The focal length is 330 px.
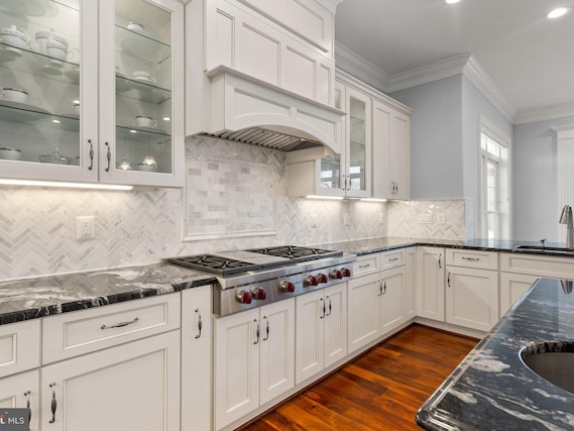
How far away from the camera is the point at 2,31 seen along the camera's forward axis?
4.49ft

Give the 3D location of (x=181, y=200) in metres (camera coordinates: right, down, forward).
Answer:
(-0.70, -0.10, 2.20)

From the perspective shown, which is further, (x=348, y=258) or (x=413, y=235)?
(x=413, y=235)

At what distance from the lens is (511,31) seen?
3224 millimetres

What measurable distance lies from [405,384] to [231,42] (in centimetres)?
261

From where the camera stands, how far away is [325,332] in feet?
7.89

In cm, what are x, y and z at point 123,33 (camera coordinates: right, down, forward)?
(-86, -96, 175)

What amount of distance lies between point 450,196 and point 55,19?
3.75m

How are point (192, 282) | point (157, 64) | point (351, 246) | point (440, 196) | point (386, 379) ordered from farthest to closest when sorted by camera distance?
1. point (440, 196)
2. point (351, 246)
3. point (386, 379)
4. point (157, 64)
5. point (192, 282)

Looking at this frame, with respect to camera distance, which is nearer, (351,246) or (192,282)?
(192,282)

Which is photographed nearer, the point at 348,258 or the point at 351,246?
the point at 348,258

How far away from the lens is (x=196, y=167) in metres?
2.27

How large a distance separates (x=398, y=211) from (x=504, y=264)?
53.1 inches

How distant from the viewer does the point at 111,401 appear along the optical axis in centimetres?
137

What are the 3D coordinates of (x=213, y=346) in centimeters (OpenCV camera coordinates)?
(-38, 68, 172)

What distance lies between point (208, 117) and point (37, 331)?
1.32 meters

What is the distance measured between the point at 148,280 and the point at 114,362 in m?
0.39

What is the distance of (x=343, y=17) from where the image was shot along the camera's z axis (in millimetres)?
2976

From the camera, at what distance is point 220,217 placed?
7.95ft

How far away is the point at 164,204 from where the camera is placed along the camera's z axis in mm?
2120

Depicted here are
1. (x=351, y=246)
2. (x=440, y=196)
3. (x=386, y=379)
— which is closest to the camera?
(x=386, y=379)

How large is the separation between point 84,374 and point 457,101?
4121 millimetres

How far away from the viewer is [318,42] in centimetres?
258
